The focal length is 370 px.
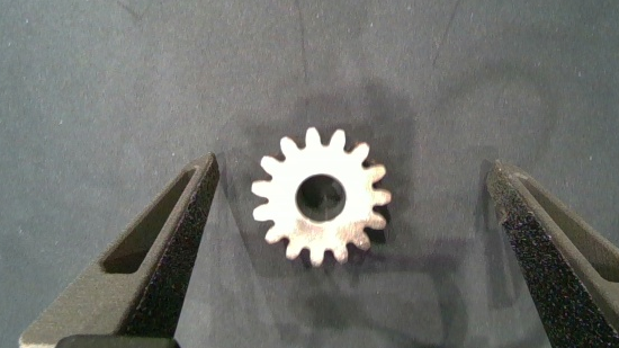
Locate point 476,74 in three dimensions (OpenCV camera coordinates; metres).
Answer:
(0.061, -0.036, 0.131)

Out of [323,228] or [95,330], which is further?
[323,228]

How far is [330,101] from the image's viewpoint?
134 mm

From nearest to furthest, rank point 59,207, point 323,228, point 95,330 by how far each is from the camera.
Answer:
point 95,330, point 323,228, point 59,207

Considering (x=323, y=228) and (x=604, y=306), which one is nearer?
(x=604, y=306)

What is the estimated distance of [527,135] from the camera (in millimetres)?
133

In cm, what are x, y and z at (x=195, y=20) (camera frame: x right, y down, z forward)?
(-4.1, -5.5, 13.3)

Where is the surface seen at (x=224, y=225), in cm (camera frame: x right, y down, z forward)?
(-3.2, 2.0, 14.1)

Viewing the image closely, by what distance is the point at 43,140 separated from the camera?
0.461 feet

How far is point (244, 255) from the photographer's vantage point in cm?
14.2

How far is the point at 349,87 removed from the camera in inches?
5.24

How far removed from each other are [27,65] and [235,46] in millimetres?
77

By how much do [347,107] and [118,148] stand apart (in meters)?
0.087

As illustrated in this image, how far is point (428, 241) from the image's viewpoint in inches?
5.46

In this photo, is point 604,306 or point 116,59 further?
point 116,59

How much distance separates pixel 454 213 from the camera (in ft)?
0.450

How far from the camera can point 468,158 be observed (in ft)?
0.441

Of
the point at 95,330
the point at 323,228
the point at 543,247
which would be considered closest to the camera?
the point at 95,330

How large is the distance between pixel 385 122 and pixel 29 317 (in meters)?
0.161

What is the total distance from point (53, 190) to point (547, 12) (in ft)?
0.638

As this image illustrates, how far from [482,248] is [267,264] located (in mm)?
84

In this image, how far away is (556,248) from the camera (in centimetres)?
8.4

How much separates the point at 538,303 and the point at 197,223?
3.79 inches
